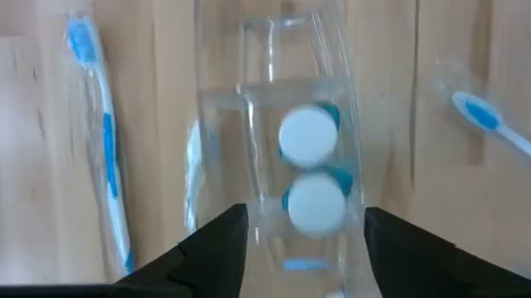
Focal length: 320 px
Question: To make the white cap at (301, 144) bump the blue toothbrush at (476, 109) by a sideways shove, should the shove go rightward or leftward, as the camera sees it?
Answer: rightward

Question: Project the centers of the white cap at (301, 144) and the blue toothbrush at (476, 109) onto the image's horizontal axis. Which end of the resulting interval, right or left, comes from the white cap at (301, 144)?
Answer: left

